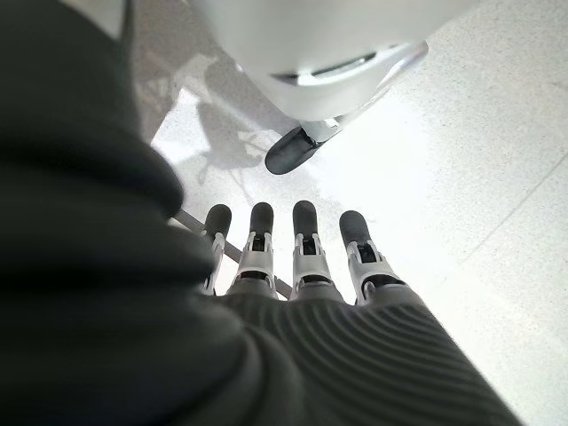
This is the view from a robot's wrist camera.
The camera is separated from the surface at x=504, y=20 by 45.1 centimetres.
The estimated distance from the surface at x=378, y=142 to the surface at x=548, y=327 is 53.1 centimetres.
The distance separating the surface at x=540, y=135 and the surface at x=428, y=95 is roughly 21.7 centimetres.
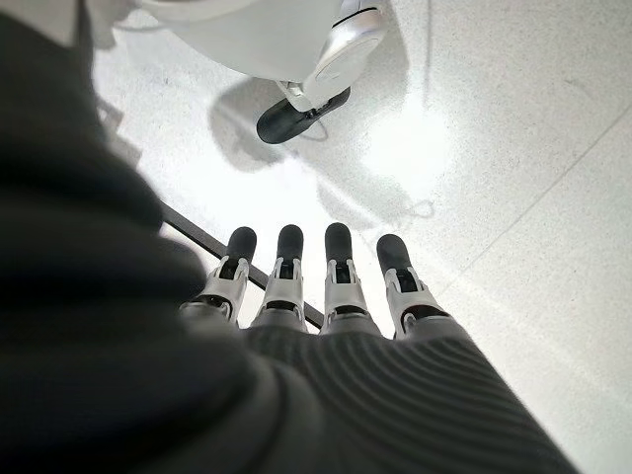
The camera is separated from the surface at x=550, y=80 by 48.3 centimetres.
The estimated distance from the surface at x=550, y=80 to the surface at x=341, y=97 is 34.4 centimetres.
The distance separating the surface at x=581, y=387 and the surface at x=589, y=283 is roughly 24.8 centimetres.
